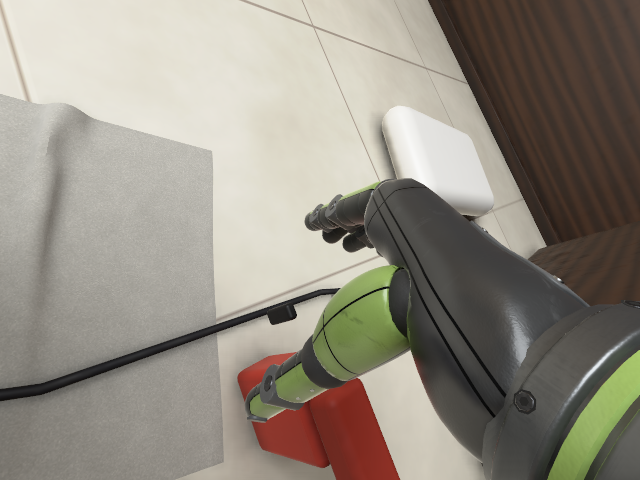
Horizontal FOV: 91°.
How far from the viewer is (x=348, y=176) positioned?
0.684m

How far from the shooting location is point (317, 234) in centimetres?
57.0

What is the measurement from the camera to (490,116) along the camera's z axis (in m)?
1.456

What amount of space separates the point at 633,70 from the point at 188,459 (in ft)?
5.751

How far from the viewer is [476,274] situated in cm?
7.9

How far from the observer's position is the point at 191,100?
499 millimetres

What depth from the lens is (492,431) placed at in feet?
0.211

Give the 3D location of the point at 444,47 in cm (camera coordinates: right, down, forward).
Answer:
(57.4, -88.8, 145.8)

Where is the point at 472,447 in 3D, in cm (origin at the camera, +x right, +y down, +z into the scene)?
(3.4, 4.7, 7.1)

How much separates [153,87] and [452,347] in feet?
1.773

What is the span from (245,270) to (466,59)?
5.151ft

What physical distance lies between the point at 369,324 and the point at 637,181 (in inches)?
64.97

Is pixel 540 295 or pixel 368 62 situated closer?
pixel 540 295

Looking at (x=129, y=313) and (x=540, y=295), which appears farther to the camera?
(x=129, y=313)

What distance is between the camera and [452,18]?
1529 mm

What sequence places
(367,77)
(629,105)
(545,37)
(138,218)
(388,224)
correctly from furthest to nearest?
1. (545,37)
2. (629,105)
3. (367,77)
4. (138,218)
5. (388,224)

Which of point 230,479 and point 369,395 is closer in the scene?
point 230,479

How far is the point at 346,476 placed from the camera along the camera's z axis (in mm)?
278

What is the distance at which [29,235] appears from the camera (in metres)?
0.312

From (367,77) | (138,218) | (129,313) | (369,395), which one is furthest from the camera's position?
(367,77)

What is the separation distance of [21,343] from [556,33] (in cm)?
184.5

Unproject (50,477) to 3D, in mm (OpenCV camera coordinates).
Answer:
(-235, 207, 276)
